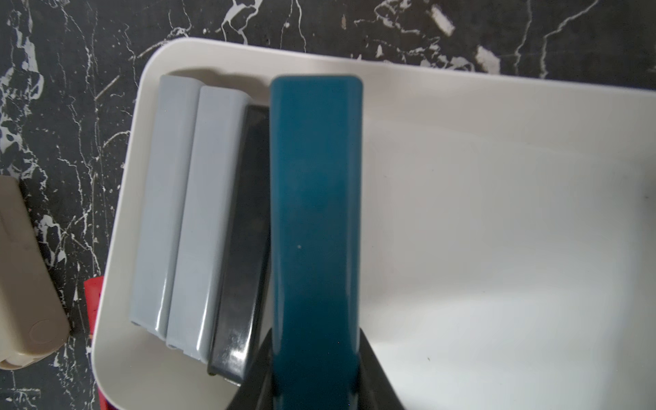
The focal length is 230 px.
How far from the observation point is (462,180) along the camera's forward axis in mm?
125

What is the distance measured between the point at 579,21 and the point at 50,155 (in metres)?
0.37

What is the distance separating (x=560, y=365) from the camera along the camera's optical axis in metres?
0.12

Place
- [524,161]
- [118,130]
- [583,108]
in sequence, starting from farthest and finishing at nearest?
[118,130] > [524,161] > [583,108]

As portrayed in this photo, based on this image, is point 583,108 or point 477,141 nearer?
point 583,108

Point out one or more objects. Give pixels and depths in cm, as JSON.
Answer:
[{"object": "white storage box", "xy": [497, 231], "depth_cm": 12.2}, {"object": "black pliers", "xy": [245, 248], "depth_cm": 11.1}, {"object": "teal pruning pliers", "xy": [316, 212], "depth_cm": 6.0}]

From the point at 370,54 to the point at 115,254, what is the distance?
180 millimetres

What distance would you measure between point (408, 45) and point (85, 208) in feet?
0.85

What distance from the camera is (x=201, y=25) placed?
0.16m

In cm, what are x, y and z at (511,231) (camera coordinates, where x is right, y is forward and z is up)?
(10.1, 12.0, -1.2)

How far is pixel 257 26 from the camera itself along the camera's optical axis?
0.15m

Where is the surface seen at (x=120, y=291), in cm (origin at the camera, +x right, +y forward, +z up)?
(-11.3, 13.0, -4.5)

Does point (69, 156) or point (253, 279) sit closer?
point (253, 279)

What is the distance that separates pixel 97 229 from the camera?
0.18 metres

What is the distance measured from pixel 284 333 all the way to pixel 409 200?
0.322 ft

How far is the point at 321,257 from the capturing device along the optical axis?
0.06 metres

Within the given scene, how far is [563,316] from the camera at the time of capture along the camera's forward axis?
116 mm

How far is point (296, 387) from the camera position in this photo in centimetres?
6.4
